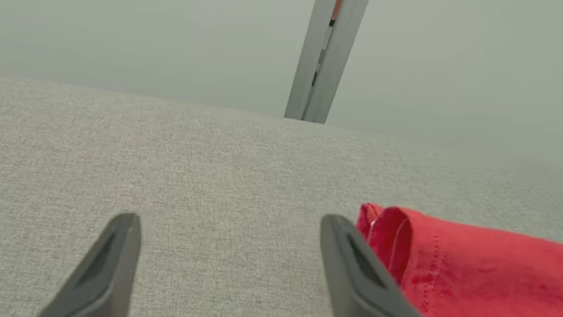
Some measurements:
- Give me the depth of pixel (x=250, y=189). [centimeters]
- 31.8cm.
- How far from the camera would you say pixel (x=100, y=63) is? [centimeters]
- 68.2cm.
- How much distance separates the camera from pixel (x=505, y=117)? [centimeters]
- 84.7cm.
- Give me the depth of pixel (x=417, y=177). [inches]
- 15.7in.
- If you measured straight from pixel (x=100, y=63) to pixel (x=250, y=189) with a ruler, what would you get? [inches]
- 18.9in.
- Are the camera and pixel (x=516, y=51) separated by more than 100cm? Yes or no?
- No.
